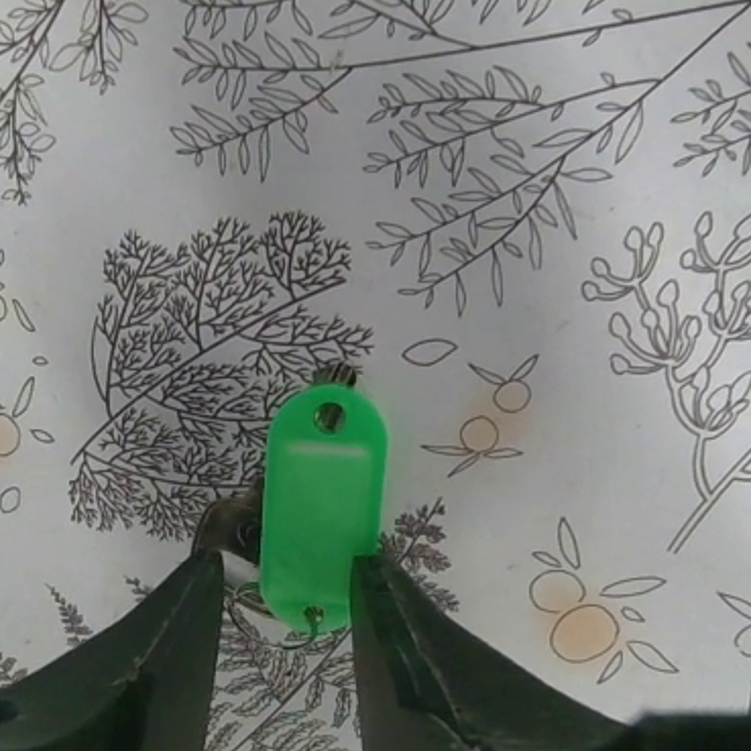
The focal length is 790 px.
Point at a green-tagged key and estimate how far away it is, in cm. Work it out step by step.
Position in the image: (322, 501)
Edge pixels: (313, 634), (333, 366)
Apparent size = √((333 − 313)² + (634 − 366)²) = 269 px
True size ≈ 5.1 cm
Depth = focal length × true size / apparent size = 790 × 5.1 / 269 = 15.0 cm
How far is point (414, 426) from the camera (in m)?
0.146
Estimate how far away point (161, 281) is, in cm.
14.8
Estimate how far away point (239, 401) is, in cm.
15.1
